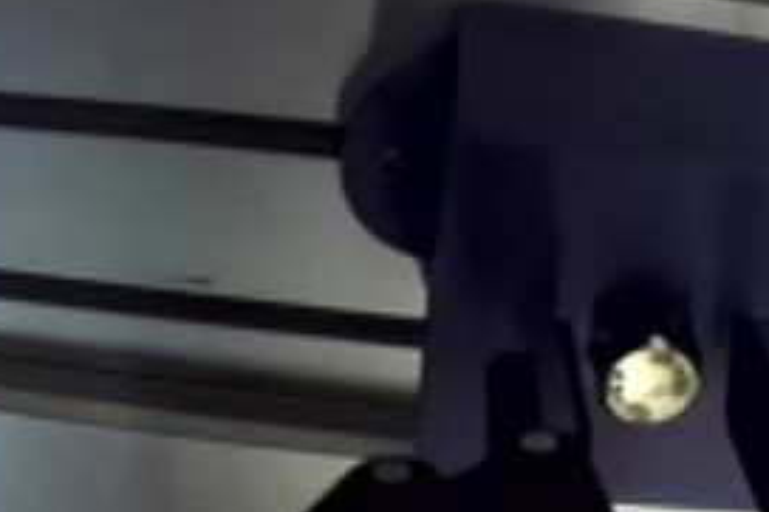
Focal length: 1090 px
How wide does the hand have to open to take the bolt at (651, 380)?
1.5 centimeters.
How far off is the dark blue block at (657, 182) from whoever took this picture?
(A) 16.9 centimeters
(B) 27.6 centimeters
A
What's the spatial distance between the bolt at (651, 380) and the dark blue block at (657, 182)?
(A) 3.2 centimeters
(B) 5.6 centimeters
(C) 9.7 centimeters
(D) 16.9 centimeters
A
